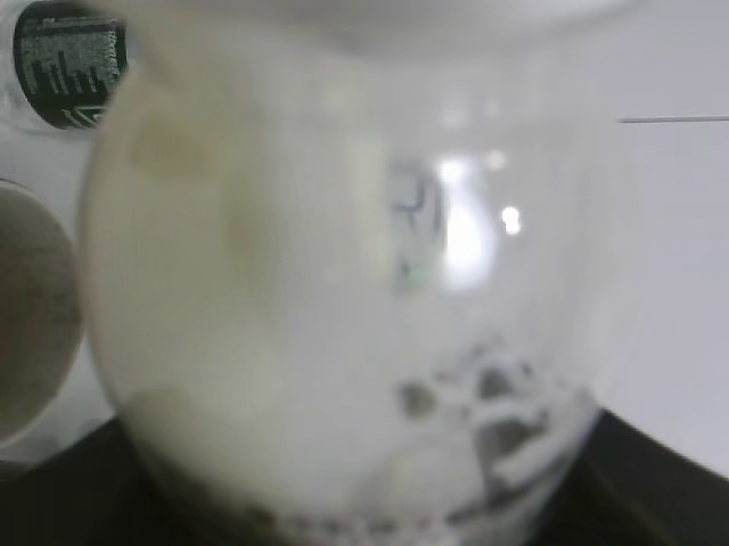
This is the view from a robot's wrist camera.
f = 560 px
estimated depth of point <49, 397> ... 17.6 cm
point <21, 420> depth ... 16.8 cm
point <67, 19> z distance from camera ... 23.6 cm
